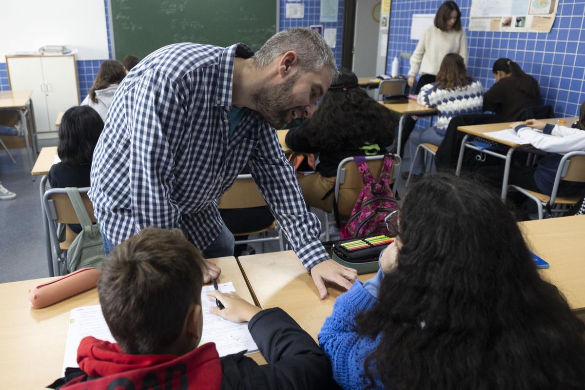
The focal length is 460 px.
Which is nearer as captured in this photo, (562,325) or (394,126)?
(562,325)

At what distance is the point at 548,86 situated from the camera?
440 centimetres

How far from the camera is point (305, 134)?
2.89 metres

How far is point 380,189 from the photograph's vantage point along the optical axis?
2.52 metres

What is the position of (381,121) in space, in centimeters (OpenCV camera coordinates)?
(54, -44, 278)

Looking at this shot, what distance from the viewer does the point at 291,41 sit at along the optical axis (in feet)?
4.07

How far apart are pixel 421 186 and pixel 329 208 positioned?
2.07 meters

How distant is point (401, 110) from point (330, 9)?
3.64 m

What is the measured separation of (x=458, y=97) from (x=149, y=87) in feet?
12.5

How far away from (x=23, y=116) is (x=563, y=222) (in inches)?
191

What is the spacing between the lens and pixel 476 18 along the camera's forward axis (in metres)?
5.23

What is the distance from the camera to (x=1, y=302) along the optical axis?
1279mm

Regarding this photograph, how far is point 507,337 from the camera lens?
81 centimetres

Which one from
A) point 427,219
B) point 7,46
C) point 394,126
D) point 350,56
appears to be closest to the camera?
point 427,219

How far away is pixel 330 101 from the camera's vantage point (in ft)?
9.21

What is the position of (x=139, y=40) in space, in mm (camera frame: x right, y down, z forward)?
(-2083, -2110, 6316)

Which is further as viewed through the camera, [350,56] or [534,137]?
[350,56]

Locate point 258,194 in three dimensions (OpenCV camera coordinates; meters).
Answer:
(-0.18, 0.00, 2.43)

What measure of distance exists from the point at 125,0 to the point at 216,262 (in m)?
5.68

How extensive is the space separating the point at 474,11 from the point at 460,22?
0.18 meters

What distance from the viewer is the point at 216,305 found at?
126cm

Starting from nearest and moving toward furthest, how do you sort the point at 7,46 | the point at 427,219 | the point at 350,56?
the point at 427,219 < the point at 7,46 < the point at 350,56
